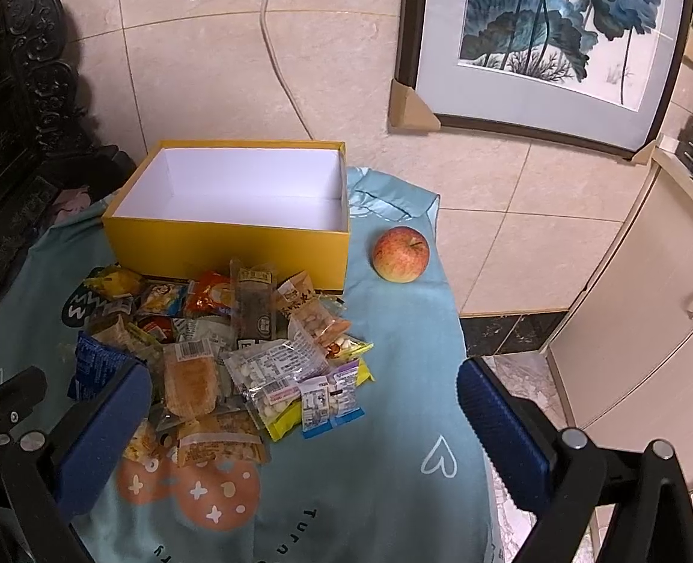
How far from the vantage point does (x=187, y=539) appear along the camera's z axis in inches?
10.81

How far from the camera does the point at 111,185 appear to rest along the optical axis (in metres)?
0.582

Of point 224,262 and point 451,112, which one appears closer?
point 224,262

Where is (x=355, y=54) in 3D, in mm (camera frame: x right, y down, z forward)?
(24, -378, 537)

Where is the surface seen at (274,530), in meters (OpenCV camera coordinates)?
(-0.062, 0.248, 0.300)

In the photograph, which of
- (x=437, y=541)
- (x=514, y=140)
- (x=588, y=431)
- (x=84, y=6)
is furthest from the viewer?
(x=588, y=431)

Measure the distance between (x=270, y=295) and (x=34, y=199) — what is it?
50.4 centimetres

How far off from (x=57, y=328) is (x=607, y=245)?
1.358 meters

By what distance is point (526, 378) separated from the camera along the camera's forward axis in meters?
1.278

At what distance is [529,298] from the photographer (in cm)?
110.3

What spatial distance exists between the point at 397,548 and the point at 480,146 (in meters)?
0.698

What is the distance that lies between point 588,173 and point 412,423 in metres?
0.756

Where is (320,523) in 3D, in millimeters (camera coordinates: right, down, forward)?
(-18, 240, 310)

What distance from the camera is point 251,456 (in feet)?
1.140

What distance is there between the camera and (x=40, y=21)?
317 millimetres

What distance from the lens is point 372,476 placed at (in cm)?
35.0

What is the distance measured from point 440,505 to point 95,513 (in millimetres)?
362

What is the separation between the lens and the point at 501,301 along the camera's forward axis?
1091 millimetres

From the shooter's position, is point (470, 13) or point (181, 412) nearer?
point (181, 412)

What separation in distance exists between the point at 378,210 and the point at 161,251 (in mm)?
372

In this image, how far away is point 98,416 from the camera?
7.2 centimetres

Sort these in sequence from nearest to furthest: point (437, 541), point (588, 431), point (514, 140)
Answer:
point (437, 541) < point (514, 140) < point (588, 431)

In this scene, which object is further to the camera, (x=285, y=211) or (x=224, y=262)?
(x=285, y=211)
